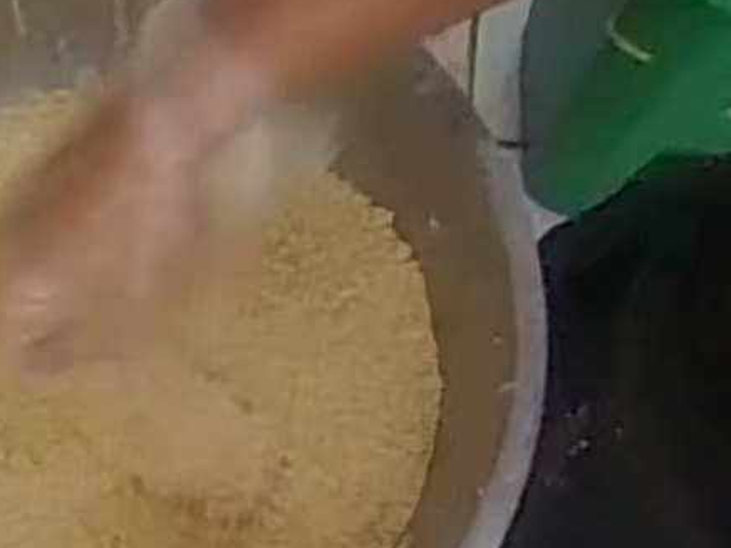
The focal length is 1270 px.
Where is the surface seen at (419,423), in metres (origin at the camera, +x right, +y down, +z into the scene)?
(0.024, 0.070, 0.609)

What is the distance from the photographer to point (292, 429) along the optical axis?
0.60m

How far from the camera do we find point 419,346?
0.62m

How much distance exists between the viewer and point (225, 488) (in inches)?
23.13

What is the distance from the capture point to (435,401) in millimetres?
612

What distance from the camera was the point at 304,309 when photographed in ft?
2.06

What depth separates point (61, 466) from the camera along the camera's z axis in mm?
598

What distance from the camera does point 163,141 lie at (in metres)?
0.45

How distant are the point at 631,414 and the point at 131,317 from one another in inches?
7.27

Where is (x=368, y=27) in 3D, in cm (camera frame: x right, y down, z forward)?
(-0.1, -8.4, 45.0)

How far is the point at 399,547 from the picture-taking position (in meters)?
0.59

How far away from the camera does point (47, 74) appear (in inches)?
25.72

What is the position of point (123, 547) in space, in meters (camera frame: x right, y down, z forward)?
(-0.113, 0.129, 0.588)
